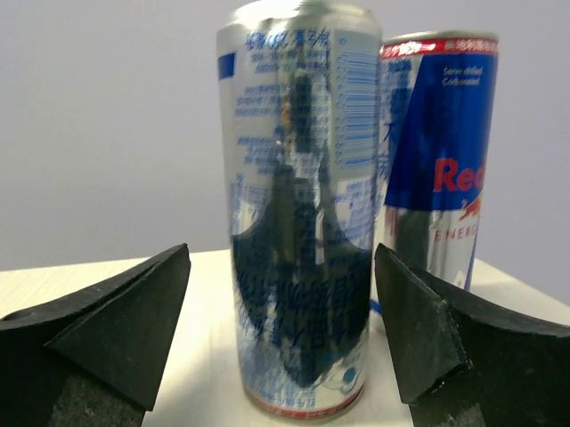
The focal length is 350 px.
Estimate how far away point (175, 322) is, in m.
0.134
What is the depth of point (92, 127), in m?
0.353
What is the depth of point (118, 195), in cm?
37.4
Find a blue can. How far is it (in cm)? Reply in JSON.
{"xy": [438, 75], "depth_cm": 13.1}
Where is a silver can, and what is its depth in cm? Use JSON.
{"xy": [299, 67], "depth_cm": 9.2}
